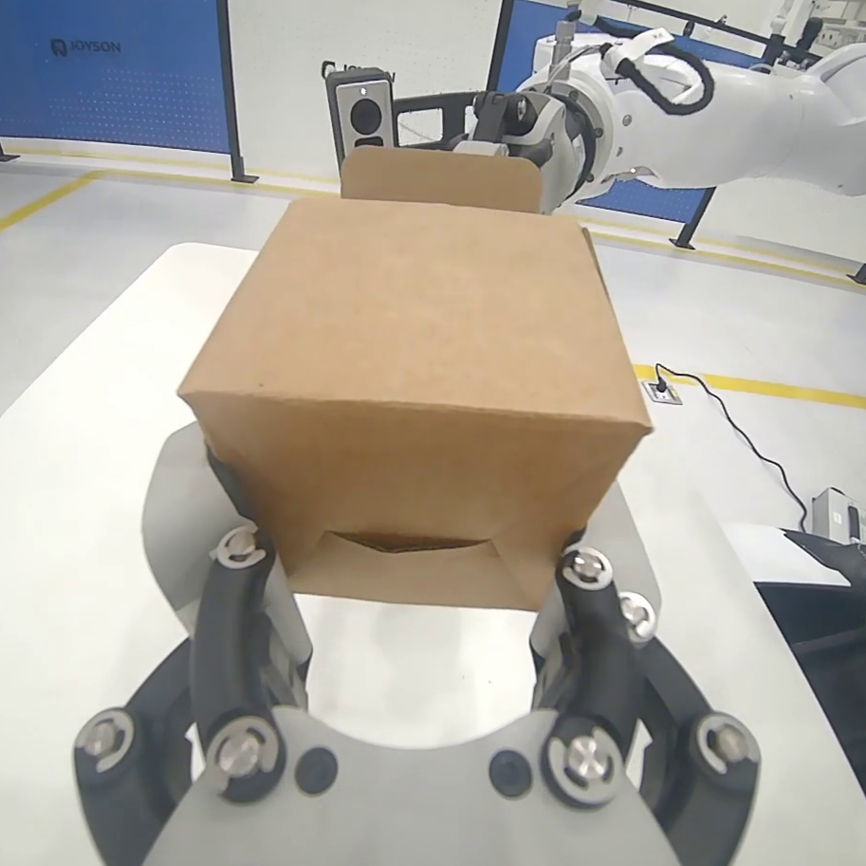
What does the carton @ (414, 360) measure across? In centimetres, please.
8.1
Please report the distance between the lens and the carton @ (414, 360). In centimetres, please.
8.2
